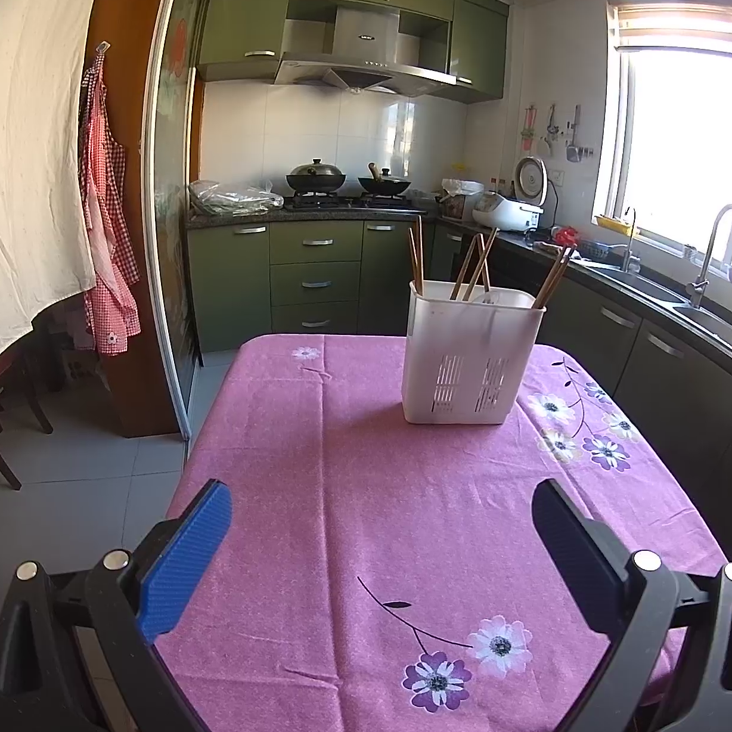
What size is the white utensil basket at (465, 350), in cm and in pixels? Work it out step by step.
Actual size ≈ 16.3 cm
Edges: (466, 423), (477, 286)
Size in the image = √((477 - 466)² + (423 - 286)²) = 137 px
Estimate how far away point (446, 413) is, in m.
0.430
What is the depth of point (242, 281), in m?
1.671
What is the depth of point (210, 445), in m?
0.371
